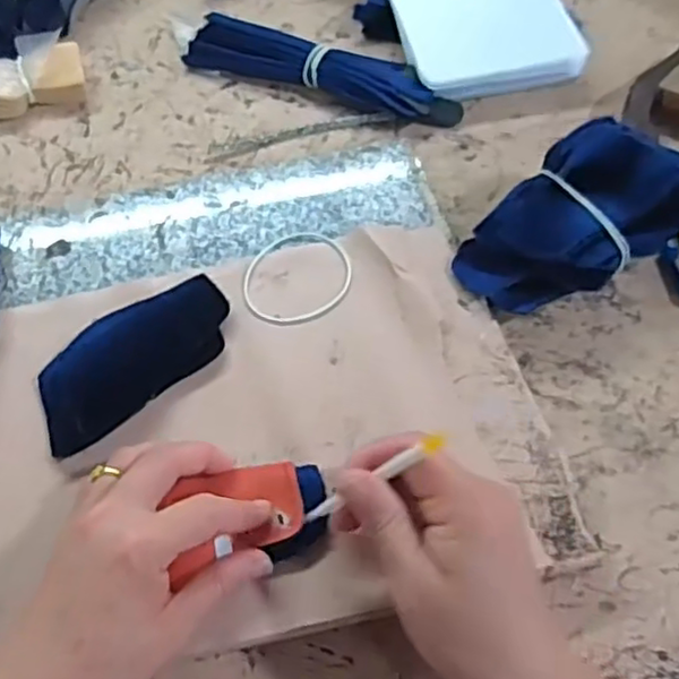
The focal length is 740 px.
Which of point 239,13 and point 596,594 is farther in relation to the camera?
point 239,13

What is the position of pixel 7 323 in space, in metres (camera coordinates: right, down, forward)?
(-0.204, -0.010, 0.433)

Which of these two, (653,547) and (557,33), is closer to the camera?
(653,547)

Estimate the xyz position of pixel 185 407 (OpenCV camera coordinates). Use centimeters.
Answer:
(-8.7, 3.7, 40.9)

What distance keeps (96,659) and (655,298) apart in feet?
1.242

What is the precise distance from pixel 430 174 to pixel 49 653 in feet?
1.265

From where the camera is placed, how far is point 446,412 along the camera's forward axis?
0.417 metres

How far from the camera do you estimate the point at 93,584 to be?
308mm

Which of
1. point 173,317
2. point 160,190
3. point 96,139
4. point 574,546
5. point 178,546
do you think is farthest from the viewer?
point 96,139

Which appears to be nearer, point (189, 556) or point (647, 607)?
point (189, 556)

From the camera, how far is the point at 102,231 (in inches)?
18.87

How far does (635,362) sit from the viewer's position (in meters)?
0.463

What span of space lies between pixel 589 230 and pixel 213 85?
1.027ft

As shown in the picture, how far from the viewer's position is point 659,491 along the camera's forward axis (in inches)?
16.68

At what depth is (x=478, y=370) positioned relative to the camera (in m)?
0.431

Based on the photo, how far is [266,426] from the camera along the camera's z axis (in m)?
0.411

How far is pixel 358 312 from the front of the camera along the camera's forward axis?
1.467 feet

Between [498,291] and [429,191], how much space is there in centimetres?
9.3

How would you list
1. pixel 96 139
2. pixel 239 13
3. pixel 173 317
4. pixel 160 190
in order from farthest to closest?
pixel 239 13, pixel 96 139, pixel 160 190, pixel 173 317

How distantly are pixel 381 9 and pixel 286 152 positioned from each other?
0.158 meters

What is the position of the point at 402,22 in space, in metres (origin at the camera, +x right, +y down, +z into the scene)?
(0.048, -0.254, 0.577)

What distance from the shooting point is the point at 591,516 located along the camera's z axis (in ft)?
1.365

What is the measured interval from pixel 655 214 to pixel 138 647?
0.371m
